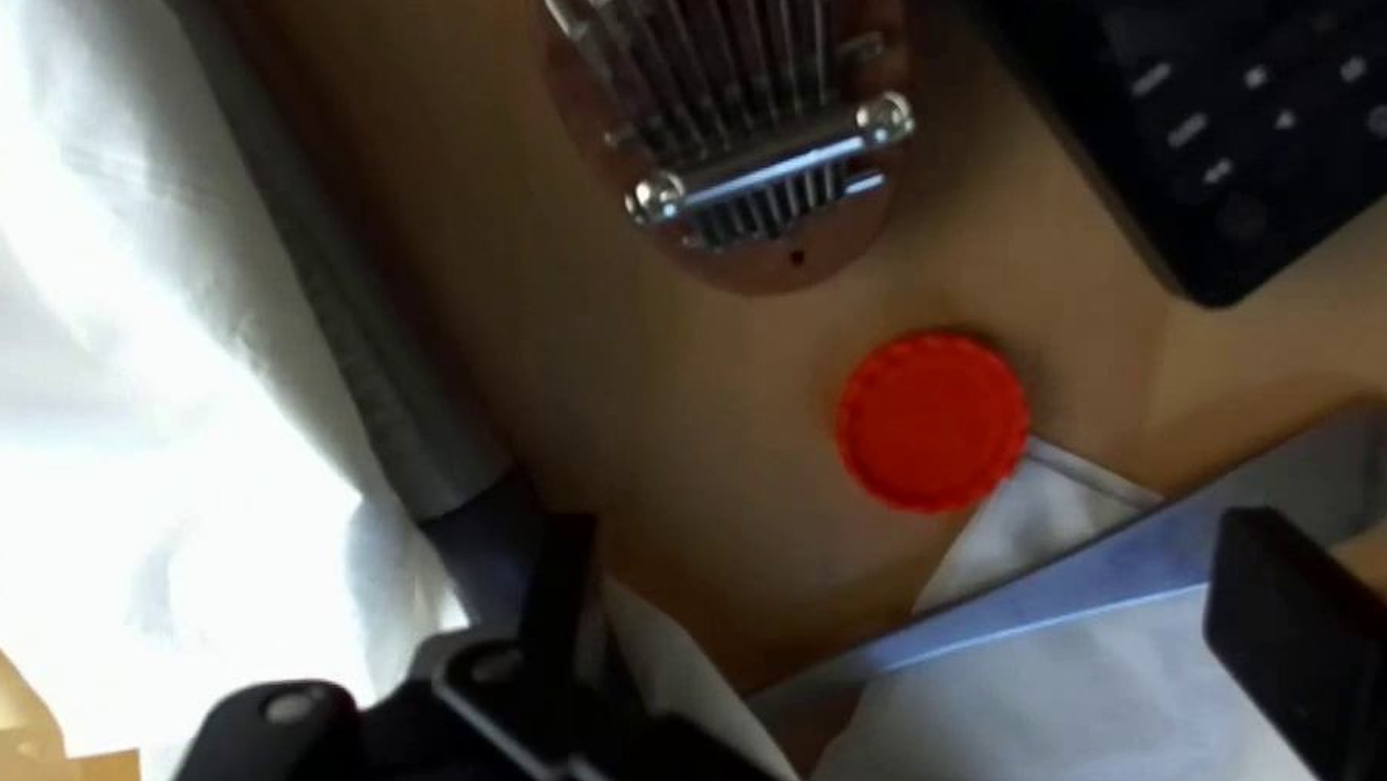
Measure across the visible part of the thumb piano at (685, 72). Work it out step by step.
Actual size ~ 4.9 cm
Endpoints: (551, 94), (903, 37)
Size in pixels = sqrt((903 - 551)**2 + (94 - 37)**2) = 357 px
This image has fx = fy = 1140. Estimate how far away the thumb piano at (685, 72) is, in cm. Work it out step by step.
Depth = focal length * actual size / size in pixels = 1140 * 4.9 / 357 = 15.6 cm
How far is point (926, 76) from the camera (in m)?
0.175
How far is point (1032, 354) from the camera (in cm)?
19.0
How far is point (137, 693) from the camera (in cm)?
19.2
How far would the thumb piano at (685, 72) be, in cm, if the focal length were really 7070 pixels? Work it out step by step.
Depth = focal length * actual size / size in pixels = 7070 * 4.9 / 357 = 97.0 cm
